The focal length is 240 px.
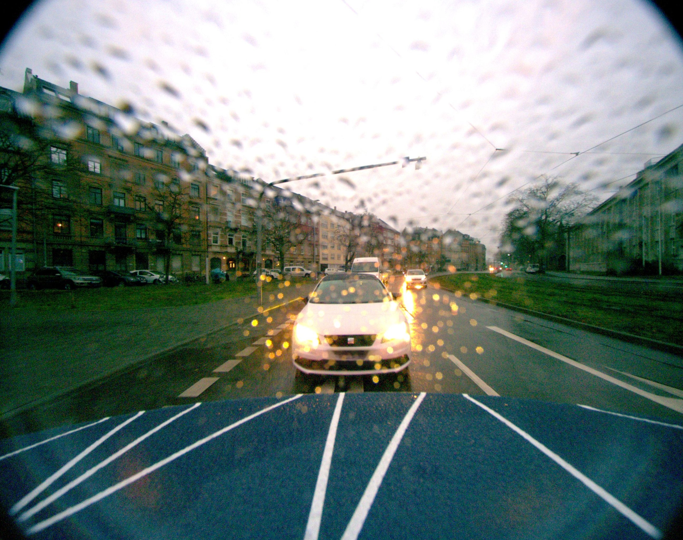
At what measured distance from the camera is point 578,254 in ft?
200

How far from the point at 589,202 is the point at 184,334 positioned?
57.8 m

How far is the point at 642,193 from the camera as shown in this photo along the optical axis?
31032 millimetres

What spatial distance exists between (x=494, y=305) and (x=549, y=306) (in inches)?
74.6

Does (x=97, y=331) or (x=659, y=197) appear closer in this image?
(x=97, y=331)

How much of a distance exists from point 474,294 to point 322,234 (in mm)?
49418

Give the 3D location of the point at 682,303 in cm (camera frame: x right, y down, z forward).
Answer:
(1312, 118, 926)

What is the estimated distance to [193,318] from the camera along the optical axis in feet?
26.8

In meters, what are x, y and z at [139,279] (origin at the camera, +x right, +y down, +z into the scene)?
(-16.38, 0.52, 19.29)

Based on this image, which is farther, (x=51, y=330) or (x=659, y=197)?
(x=659, y=197)

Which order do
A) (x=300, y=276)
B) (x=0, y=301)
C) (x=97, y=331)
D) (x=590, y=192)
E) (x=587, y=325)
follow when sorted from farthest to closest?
(x=590, y=192)
(x=300, y=276)
(x=0, y=301)
(x=97, y=331)
(x=587, y=325)

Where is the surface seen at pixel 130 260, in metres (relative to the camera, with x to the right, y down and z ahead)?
(-25.71, -1.46, 29.08)

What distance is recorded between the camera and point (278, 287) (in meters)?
20.9

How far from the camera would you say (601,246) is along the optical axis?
147 feet

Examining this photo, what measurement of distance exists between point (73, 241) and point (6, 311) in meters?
23.1

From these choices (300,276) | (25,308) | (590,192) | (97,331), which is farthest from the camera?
(590,192)

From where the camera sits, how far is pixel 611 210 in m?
41.5

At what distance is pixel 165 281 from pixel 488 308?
22.2m

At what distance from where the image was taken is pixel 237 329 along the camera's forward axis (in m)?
7.21

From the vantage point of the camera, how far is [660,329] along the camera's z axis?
560cm

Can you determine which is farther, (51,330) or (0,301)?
(0,301)

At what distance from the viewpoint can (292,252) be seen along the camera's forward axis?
5085cm

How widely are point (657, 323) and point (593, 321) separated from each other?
1.24 meters
